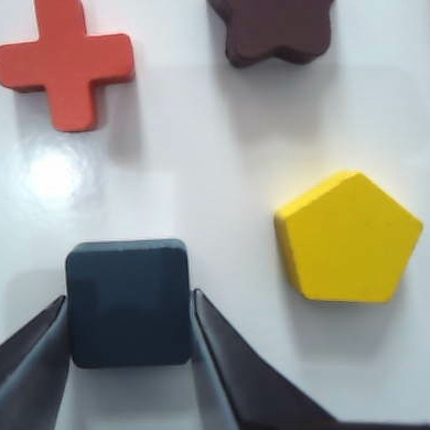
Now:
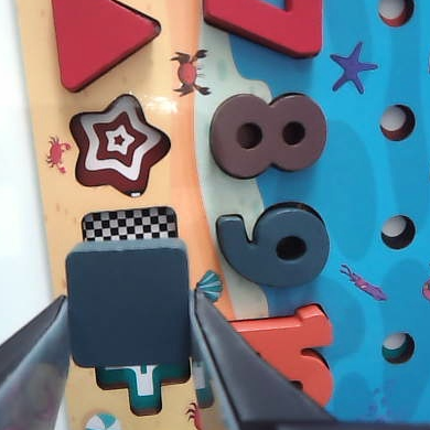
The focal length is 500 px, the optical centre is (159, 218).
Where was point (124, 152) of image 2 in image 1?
out of view
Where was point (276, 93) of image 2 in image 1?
out of view
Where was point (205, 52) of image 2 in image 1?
out of view
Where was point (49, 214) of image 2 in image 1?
out of view
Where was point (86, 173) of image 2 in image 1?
out of view
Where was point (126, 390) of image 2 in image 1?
out of view
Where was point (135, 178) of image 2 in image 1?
out of view
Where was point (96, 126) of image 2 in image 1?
out of view
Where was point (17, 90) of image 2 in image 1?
out of view
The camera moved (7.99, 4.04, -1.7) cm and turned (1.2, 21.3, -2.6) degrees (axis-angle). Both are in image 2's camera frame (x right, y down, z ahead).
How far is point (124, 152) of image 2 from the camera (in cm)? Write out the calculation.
In image 1: out of view, so can't triangulate
Depth: about 19.1 cm
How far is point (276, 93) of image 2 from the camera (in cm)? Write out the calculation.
In image 1: out of view, so can't triangulate
Depth: about 18.5 cm
